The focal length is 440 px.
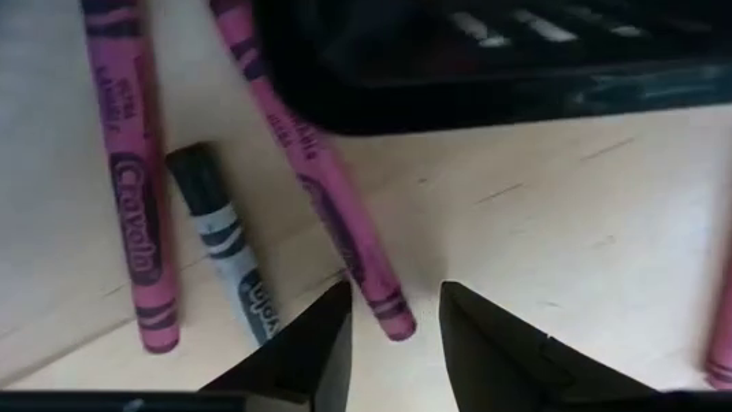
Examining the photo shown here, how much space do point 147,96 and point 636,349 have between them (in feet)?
0.48

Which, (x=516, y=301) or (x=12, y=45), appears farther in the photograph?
(x=516, y=301)

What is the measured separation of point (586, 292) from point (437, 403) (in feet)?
0.17

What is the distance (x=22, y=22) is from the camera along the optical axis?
2.96 inches

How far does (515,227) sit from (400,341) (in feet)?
0.14

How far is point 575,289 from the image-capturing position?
4.68 inches

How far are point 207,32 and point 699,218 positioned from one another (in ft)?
0.41

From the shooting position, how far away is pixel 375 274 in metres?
0.10

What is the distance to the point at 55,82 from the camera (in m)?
0.08

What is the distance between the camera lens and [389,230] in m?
0.10

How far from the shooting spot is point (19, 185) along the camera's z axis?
85 millimetres

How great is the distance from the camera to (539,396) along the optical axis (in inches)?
2.35

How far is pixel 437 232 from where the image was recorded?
105 mm

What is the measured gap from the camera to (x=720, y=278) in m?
0.12

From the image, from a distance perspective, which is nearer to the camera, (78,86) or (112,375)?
(78,86)

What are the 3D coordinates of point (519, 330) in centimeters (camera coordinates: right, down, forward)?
(2.7, 2.2, 7.7)

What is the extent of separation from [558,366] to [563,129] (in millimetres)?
56

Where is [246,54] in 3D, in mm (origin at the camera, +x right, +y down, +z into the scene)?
(-22, -28, 82)

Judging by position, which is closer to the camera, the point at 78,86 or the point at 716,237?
the point at 78,86

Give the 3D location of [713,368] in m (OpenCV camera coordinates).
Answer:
(0.109, 0.051, 0.137)

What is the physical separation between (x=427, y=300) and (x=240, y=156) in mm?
58
